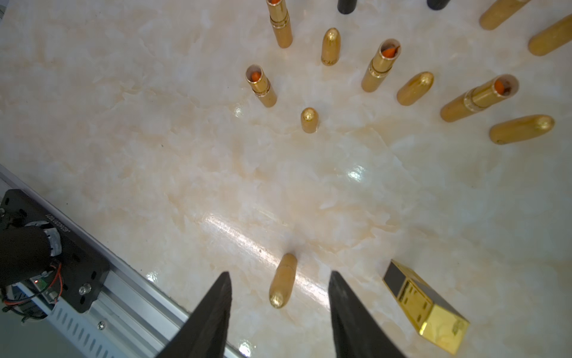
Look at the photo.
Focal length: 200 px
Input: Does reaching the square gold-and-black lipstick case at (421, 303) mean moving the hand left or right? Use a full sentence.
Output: In the photo, the square gold-and-black lipstick case at (421, 303) is found to the right of the gripper.
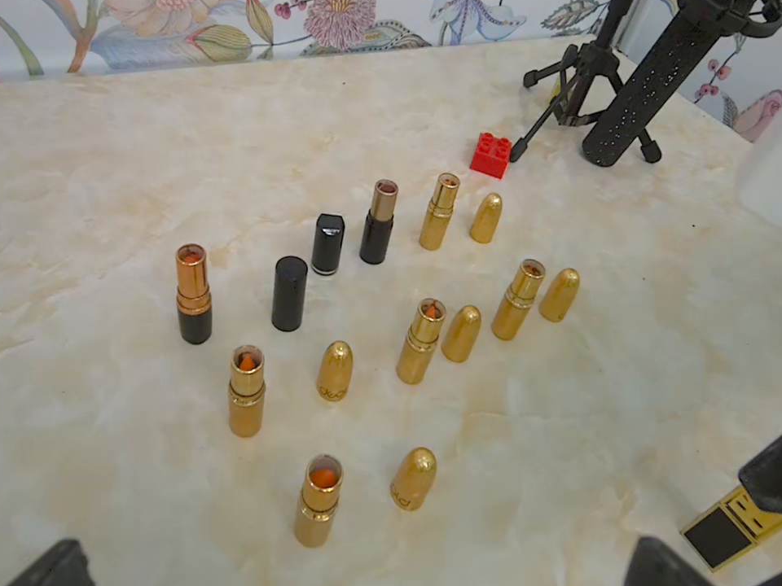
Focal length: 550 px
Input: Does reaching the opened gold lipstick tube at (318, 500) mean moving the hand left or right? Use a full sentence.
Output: In the photo, the opened gold lipstick tube at (318, 500) is found to the left of the gripper.
